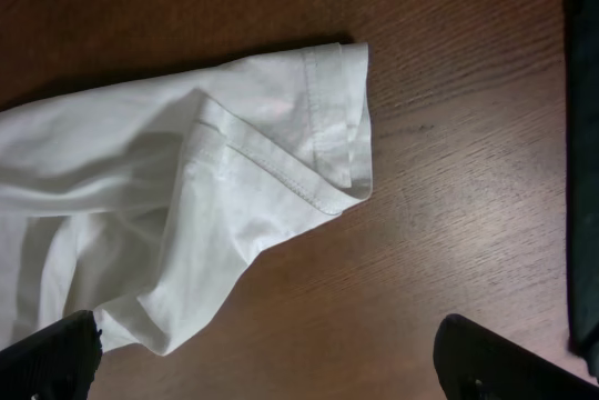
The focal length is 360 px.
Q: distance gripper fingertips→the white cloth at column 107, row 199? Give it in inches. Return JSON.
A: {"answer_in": 7.1}
